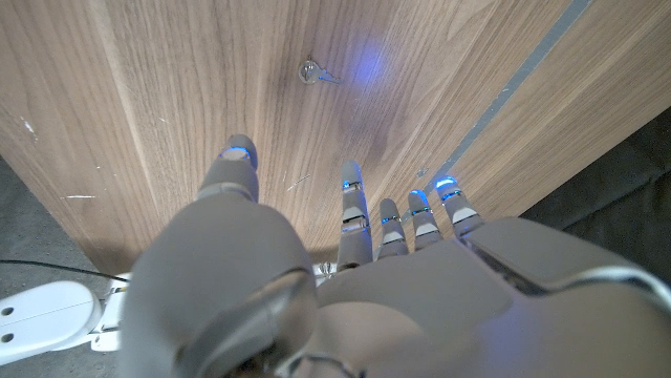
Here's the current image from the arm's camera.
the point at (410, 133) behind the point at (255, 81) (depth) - 7.2 cm
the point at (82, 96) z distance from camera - 18.7 cm
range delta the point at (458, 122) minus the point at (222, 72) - 8.1 cm
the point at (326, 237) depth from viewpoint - 40.9 cm
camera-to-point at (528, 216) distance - 46.8 cm
